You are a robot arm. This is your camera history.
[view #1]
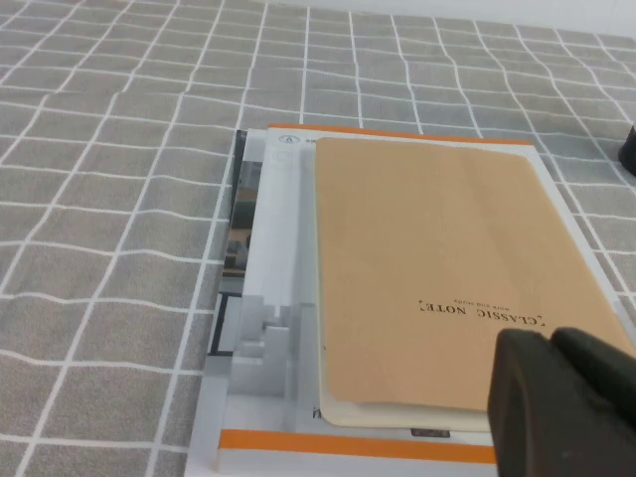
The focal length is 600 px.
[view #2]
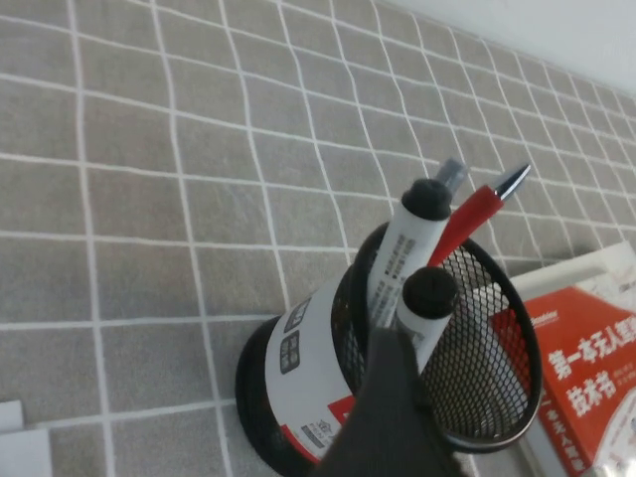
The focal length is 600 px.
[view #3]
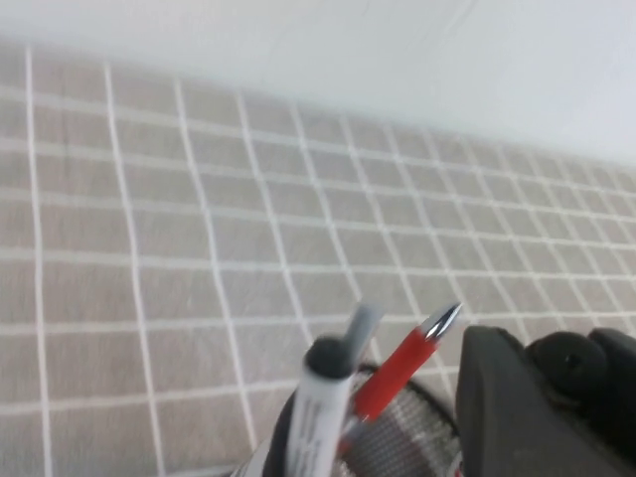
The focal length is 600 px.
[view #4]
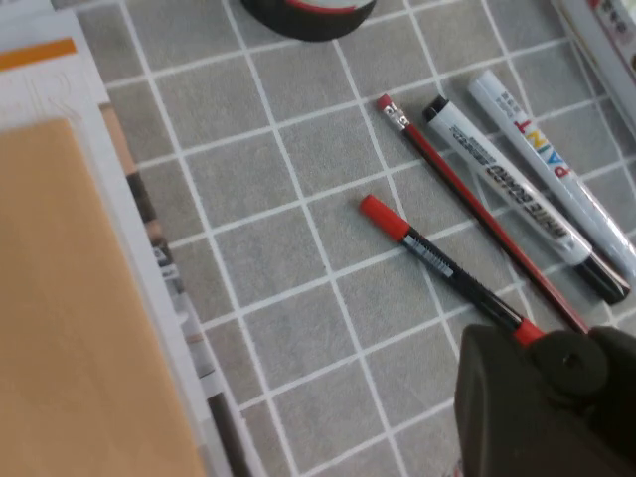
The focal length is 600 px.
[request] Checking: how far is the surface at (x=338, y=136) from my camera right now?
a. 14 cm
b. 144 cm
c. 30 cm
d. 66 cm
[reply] c.
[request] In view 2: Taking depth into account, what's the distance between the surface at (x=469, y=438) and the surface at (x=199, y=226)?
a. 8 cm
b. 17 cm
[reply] b.
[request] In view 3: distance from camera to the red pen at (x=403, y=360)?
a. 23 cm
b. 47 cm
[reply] a.
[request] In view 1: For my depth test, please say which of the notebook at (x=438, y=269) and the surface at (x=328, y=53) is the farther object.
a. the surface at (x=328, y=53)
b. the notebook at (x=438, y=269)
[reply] a.
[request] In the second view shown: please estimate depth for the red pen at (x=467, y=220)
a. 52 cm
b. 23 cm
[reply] b.
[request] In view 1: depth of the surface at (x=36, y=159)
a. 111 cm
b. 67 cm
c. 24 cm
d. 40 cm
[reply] d.
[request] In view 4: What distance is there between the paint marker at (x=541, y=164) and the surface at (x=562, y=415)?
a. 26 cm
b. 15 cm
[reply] a.
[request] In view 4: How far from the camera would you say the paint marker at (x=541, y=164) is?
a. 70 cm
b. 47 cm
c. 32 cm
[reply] c.
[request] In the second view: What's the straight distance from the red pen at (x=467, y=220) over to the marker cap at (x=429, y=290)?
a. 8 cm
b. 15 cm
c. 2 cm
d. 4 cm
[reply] a.
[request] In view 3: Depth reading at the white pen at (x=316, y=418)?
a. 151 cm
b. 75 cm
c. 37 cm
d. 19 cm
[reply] d.
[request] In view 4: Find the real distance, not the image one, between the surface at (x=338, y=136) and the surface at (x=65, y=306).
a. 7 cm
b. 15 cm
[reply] b.
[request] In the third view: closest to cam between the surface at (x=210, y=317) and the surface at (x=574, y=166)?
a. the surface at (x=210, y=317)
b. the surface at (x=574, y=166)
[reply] a.
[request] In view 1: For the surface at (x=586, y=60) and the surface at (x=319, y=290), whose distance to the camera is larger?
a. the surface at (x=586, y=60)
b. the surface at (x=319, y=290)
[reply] a.
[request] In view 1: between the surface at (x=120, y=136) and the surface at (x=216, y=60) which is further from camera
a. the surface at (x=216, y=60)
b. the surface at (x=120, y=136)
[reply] a.
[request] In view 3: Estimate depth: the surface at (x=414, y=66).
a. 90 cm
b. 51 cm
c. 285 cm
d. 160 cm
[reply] b.
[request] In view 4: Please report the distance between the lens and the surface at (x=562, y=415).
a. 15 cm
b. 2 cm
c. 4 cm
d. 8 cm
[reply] d.
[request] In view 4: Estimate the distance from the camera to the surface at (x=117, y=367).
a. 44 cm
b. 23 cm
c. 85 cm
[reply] b.
